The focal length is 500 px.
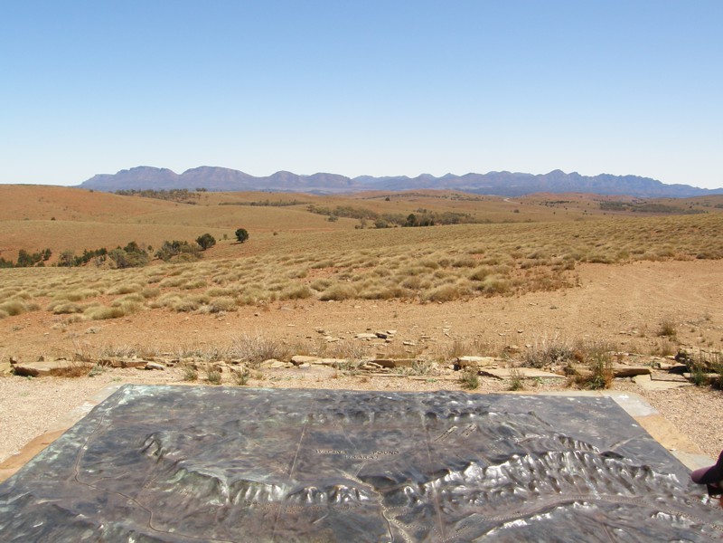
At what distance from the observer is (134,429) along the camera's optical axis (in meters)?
4.24

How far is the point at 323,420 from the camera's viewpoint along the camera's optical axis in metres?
4.36

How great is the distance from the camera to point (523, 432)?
4.03 meters

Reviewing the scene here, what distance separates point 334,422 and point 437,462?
3.43 feet

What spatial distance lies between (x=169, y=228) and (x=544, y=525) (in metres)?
58.2

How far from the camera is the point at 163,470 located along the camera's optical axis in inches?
142

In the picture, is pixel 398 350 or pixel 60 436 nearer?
pixel 60 436

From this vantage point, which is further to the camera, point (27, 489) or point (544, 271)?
point (544, 271)

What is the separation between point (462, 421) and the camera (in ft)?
13.9

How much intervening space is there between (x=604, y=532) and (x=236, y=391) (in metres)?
3.52

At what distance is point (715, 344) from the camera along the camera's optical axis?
379 inches

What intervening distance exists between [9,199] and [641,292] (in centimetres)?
8955

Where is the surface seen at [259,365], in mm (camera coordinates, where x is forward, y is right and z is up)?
(8070, -1632, -1502)

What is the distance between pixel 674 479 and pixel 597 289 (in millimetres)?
13186

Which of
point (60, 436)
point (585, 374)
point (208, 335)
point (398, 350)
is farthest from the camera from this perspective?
point (208, 335)

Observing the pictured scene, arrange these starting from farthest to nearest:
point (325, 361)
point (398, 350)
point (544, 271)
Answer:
point (544, 271)
point (398, 350)
point (325, 361)

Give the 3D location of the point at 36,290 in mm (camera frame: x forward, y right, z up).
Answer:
(20188, -13047, -744)

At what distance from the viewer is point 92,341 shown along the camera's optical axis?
1160 centimetres

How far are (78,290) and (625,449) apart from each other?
62.6ft

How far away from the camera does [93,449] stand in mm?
3938

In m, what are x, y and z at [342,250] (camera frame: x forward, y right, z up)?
(32.75, -1.21, 1.38)

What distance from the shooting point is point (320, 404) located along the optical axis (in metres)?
4.71

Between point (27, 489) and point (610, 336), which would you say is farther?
point (610, 336)
